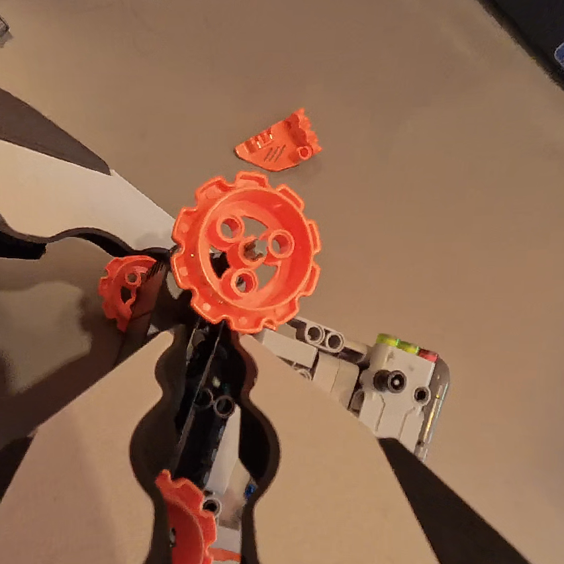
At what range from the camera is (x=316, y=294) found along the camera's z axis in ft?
0.951

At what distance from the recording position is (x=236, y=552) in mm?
163

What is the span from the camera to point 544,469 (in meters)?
0.301

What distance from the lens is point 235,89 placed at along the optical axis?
0.308 metres

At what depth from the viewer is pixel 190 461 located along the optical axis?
0.487ft

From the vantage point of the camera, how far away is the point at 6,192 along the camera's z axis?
154mm
